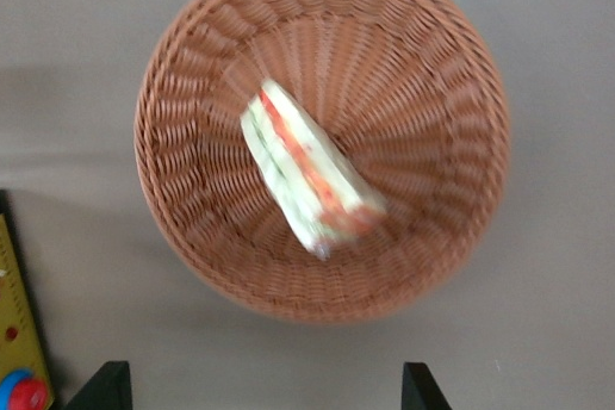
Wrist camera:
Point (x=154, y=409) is 0 cm above the tabletop.
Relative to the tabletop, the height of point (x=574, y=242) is 0 cm.
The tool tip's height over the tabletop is 28 cm.
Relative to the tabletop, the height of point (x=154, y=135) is 5 cm.
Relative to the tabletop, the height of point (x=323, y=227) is 13 cm.
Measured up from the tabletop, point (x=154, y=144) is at 5 cm.
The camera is 41 cm above the tabletop.
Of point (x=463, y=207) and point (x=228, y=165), point (x=463, y=207) is higher.
